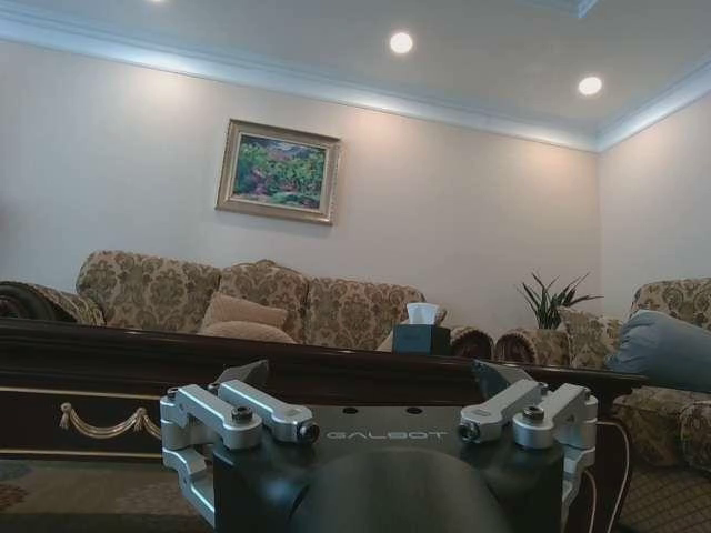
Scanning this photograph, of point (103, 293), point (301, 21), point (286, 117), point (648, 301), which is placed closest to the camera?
point (648, 301)

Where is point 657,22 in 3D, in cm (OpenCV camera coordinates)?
(178.2, -143.7, 250.2)

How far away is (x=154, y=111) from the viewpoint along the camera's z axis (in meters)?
2.884

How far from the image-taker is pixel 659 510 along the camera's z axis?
120.8cm

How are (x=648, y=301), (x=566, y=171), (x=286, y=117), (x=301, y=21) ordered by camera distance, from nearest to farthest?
1. (x=648, y=301)
2. (x=301, y=21)
3. (x=286, y=117)
4. (x=566, y=171)

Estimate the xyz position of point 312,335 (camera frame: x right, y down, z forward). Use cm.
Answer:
(-21.5, 38.1, 251.3)

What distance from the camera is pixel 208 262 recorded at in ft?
9.153

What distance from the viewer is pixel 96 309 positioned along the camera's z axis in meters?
2.240

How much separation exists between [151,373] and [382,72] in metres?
2.957

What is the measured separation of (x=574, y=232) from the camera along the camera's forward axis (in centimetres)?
343.0

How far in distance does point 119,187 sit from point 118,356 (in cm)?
243.3

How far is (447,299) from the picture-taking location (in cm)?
304.5

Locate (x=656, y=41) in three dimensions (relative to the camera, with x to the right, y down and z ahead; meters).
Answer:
(1.880, -1.405, 2.647)

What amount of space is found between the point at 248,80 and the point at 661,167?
2.974 m

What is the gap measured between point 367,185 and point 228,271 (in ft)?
3.807

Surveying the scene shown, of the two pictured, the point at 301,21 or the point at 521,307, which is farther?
the point at 521,307

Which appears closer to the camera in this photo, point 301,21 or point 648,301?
point 648,301

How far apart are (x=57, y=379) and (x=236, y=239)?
7.350 feet

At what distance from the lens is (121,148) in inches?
110.08

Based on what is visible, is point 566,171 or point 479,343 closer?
point 479,343

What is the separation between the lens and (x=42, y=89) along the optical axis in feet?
9.013

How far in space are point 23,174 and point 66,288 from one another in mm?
758

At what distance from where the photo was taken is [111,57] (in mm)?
2869
